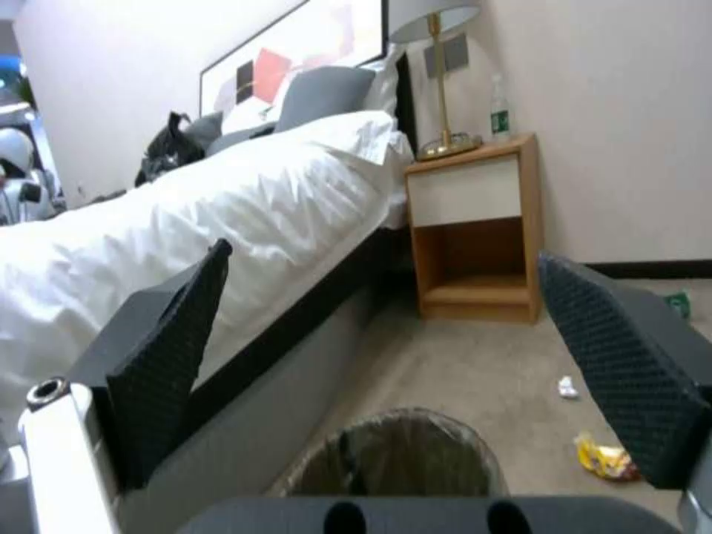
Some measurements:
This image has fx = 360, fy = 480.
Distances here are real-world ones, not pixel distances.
The point at [325, 210] lies at a distance from the point at [664, 44] of about 107 cm.
Measured from the camera, the point at [560, 186] is 130 cm away.
Comparing how far the point at [79, 308] and the point at [581, 410] are from the camera, the nearer is the point at [79, 308].
The estimated depth of the point at [471, 371] from the camera is 103 cm.
The scene depth at the point at [318, 347] is 101 cm.
